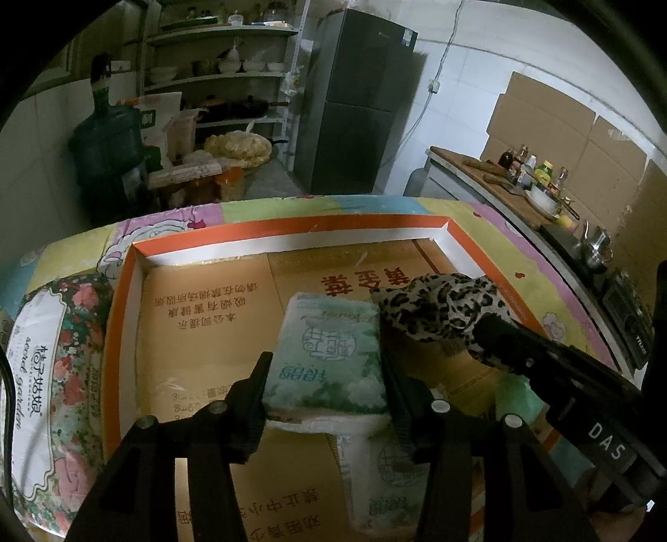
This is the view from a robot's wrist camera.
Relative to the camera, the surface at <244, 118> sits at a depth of 135 centimeters.
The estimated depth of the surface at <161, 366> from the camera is 12 centimeters.
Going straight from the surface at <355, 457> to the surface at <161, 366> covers 12 centimeters.
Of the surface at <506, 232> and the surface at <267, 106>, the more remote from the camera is the surface at <267, 106>.
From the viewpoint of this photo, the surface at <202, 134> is 126 centimeters away.
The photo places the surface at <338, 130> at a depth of 149 centimeters.
